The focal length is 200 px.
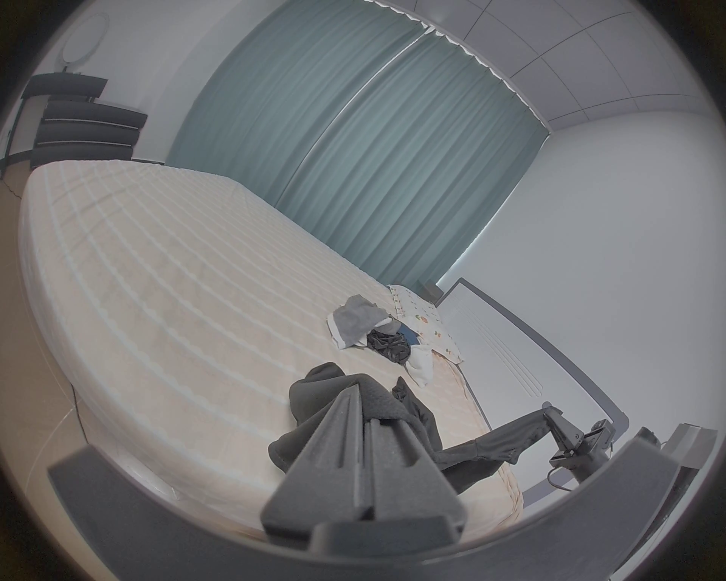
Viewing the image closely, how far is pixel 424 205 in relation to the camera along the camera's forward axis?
1659mm

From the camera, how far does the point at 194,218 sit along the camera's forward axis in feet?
1.79

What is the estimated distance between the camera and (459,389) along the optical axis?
85.1 cm

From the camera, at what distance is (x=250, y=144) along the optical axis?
56.68 inches

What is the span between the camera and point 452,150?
145.2 centimetres

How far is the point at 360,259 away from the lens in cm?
185.6

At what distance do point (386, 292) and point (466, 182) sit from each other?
1.30 metres

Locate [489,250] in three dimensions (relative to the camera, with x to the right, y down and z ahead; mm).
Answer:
(1057, -329, 1436)

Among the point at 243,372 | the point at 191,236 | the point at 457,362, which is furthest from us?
the point at 457,362

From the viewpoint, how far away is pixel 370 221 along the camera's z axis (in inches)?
67.78

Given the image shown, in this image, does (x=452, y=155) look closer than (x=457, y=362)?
No

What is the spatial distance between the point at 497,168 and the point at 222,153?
2714 mm

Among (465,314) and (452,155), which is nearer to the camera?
(465,314)

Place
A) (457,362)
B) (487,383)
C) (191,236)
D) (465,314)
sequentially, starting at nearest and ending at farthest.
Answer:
(191,236) < (487,383) < (457,362) < (465,314)

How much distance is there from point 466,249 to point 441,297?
60.0 cm

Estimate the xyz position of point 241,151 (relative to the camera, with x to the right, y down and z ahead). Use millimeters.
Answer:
(-1160, -1340, 1459)

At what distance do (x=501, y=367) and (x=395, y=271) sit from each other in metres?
1.29

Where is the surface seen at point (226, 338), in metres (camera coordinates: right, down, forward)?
(-0.271, 0.096, 0.338)

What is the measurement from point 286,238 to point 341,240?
0.83 m

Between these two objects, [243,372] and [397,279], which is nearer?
[243,372]

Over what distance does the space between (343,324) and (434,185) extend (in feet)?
5.27

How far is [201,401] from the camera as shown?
0.22m

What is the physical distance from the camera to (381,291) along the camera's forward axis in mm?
1391
